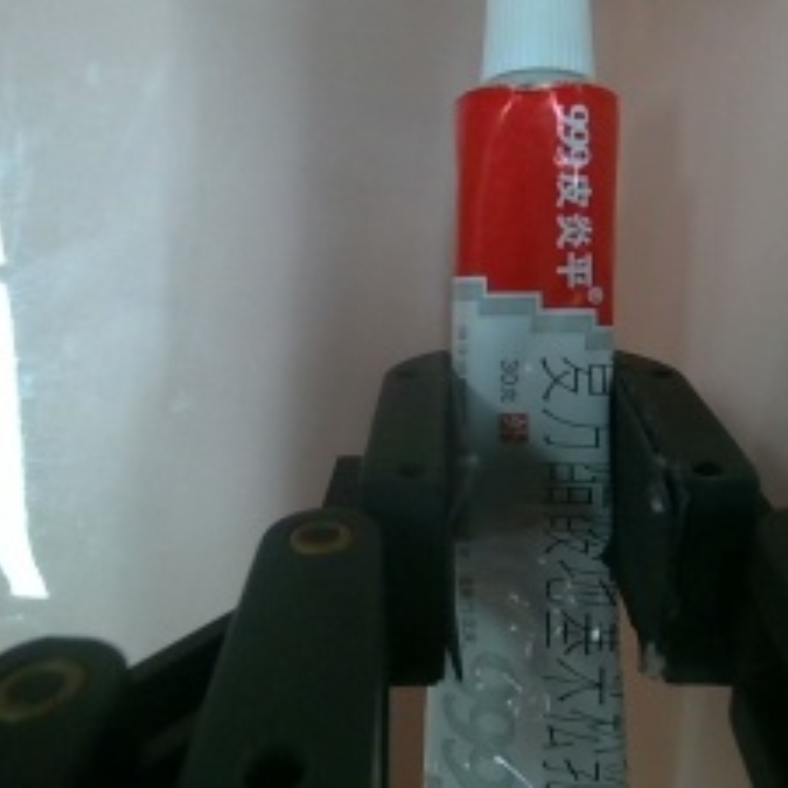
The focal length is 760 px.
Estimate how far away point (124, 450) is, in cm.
14.7
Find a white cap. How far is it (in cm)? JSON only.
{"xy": [541, 43], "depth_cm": 9.2}
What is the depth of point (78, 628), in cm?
14.8
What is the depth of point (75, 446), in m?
0.144
